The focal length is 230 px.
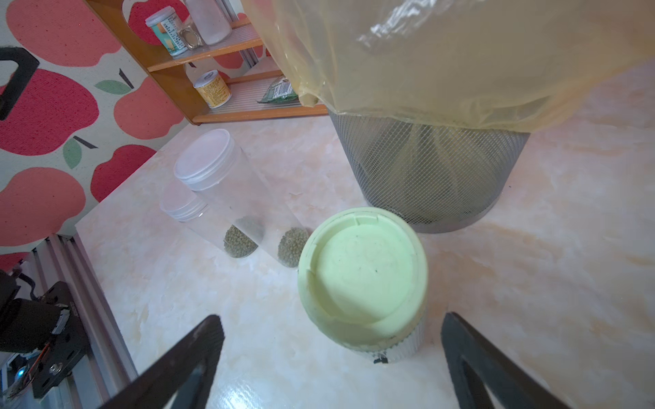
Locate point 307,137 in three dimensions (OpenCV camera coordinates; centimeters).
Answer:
(-4.4, -11.4, 46.5)

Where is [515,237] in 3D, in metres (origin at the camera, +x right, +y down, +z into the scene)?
(0.202, 0.041, 0.247)

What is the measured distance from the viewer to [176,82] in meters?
0.590

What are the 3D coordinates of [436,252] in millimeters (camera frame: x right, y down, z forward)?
(124, 59, 264)

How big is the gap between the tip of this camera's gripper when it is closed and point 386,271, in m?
0.047

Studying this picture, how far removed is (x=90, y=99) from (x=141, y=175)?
0.195 metres

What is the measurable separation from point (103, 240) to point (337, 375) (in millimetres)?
564

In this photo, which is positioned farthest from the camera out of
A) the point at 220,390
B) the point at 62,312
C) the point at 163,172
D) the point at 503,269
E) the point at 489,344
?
the point at 163,172

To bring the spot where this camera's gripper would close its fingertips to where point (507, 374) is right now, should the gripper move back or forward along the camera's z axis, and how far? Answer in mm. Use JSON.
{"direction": "back", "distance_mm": 32}

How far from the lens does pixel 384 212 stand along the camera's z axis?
0.144 m

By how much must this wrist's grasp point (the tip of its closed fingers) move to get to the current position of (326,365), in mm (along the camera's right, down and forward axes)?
(-3, 111, 140)

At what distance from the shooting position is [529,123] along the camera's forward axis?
5.69 inches

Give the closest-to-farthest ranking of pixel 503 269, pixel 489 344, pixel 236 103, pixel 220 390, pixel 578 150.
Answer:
pixel 489 344 → pixel 503 269 → pixel 220 390 → pixel 578 150 → pixel 236 103

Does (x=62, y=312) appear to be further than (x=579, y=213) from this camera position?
Yes

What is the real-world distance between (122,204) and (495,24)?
0.727m

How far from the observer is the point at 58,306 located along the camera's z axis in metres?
0.385

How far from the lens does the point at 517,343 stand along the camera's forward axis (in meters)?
0.200

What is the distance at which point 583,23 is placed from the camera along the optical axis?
8.5 centimetres

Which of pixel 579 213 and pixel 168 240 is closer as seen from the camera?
pixel 579 213

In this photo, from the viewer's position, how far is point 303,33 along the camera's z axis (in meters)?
0.125

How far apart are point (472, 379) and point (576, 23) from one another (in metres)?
0.128

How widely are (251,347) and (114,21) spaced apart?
25.63 inches

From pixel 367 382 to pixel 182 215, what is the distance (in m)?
0.253

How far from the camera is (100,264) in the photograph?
447 mm

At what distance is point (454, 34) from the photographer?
0.089 metres

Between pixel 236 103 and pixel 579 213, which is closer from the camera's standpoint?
pixel 579 213

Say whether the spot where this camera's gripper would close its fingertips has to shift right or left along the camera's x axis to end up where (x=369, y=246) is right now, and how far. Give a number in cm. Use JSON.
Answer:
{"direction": "right", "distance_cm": 2.4}
